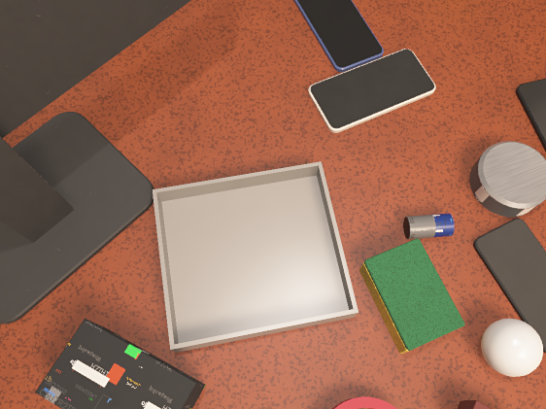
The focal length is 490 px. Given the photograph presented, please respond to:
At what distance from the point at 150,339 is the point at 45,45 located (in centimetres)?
29.4

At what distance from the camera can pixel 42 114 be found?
2.020ft

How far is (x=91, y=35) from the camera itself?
1.461 feet

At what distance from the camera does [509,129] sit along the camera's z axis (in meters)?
0.60

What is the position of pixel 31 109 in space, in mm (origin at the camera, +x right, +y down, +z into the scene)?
(-216, -85, 451)

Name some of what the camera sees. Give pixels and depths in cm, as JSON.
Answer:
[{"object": "box", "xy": [121, 391], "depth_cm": 43.3}, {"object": "phone", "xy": [337, 23], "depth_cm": 65.9}]

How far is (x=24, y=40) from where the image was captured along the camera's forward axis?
39.9cm

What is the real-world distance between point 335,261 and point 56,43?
1.117ft

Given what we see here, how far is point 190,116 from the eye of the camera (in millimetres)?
614

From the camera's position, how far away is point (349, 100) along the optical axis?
0.61 metres

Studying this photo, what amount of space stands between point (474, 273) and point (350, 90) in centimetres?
26.7

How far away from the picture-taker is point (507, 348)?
0.45 m

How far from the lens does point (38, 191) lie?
49.1 cm

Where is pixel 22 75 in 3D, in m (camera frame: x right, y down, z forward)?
(-0.208, -0.107, 0.420)
